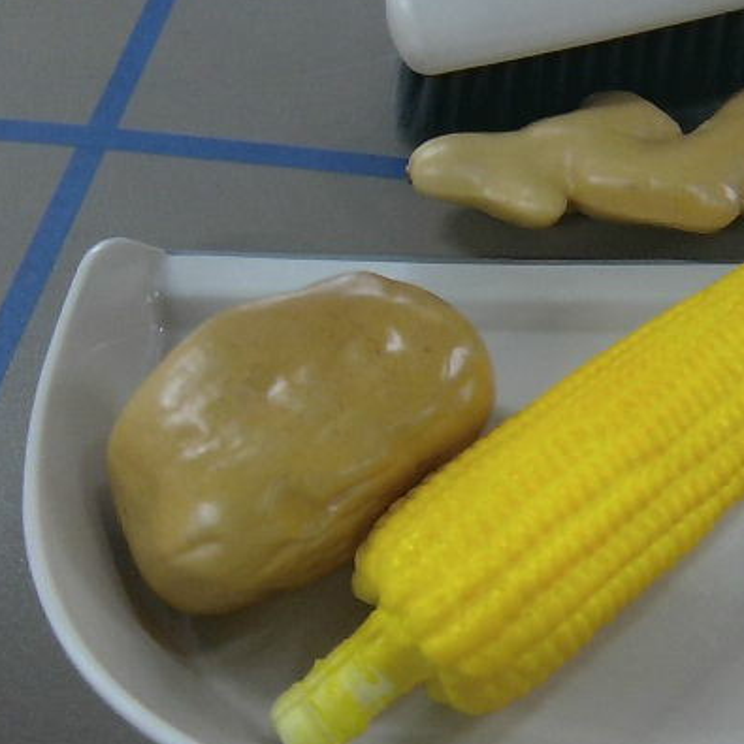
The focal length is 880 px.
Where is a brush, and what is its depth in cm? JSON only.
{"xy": [496, 59], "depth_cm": 26.2}
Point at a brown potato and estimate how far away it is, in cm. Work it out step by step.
Location: (307, 404)
Opposite edges: (139, 571), (428, 292)
Apparent size = √((428 - 139)² + (571 - 292)²) = 402 px
Actual size ≈ 8.9 cm
Distance = focal length · actual size / apparent size = 880 · 8.9 / 402 = 19.5 cm
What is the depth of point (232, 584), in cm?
18.5
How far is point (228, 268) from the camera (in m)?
0.25
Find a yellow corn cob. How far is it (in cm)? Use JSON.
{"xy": [500, 564], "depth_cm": 17.7}
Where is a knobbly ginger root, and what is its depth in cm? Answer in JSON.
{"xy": [613, 159], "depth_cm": 25.8}
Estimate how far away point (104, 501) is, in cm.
20.5
